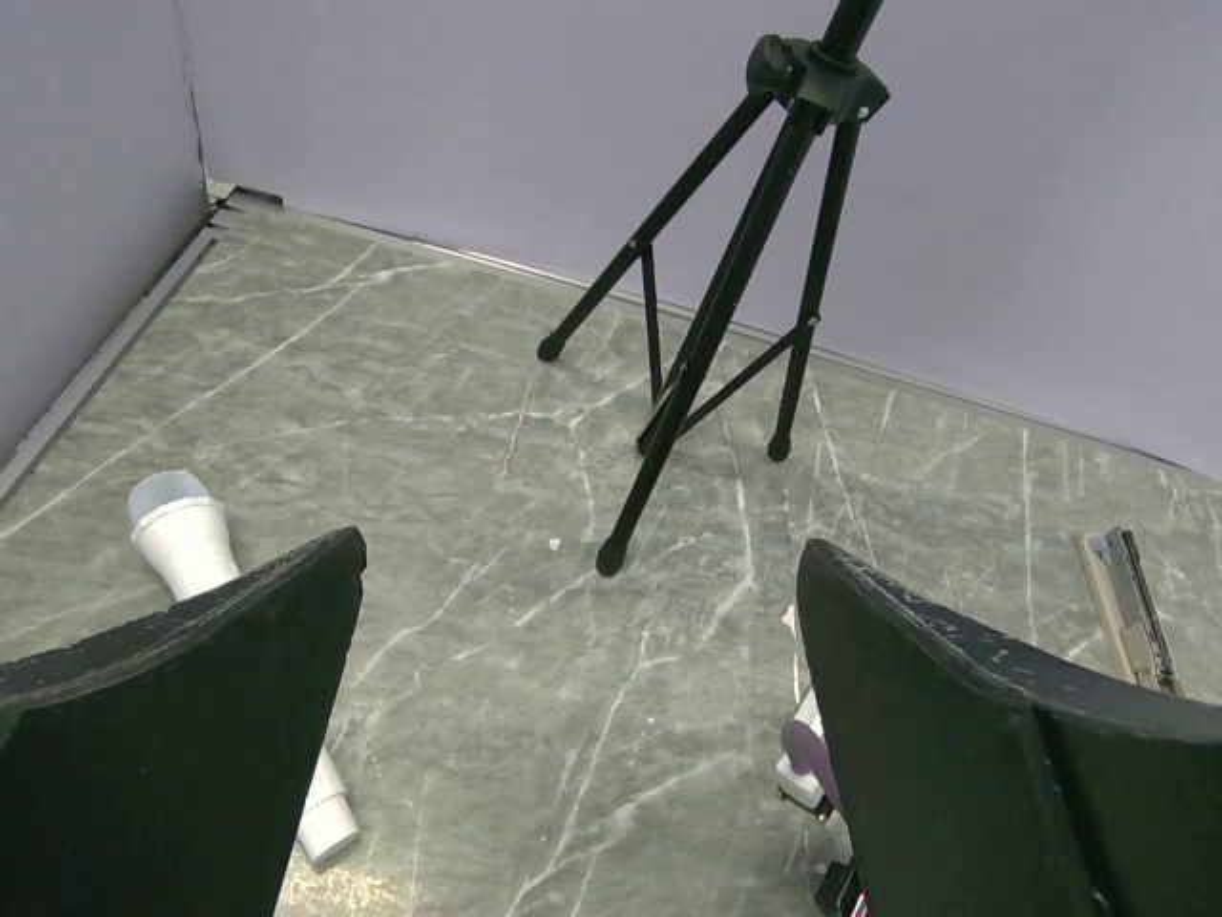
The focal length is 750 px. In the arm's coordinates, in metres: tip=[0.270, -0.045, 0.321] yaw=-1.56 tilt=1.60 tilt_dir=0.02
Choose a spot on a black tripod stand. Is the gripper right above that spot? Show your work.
Black tripod stand: pixel (821, 81)
Where the gripper would land: (421, 885)
Error right in the picture ≈ 0.106 m
Error up in the picture ≈ 0.286 m
Picture right, in the arm's axes = (cos(yaw), sin(yaw)) = (cos(-1.56), sin(-1.56)) = (0.011, -1.000)
Picture up, in the arm's axes = (-sin(yaw), cos(yaw)) = (1.000, 0.011)
Move = error right · picture right + error up · picture up = 0.106 · (0.011, -1.000) + 0.286 · (1.000, 0.011) = (0.287, -0.103) m
Goal = tip + move = (0.270, -0.045) + (0.287, -0.103) = (0.557, -0.148) m
Distance to move = √(0.287² + (-0.103)²) = 0.305 m
Lined up (within 0.02 m)? 0.305 ≥ 0.02, so no
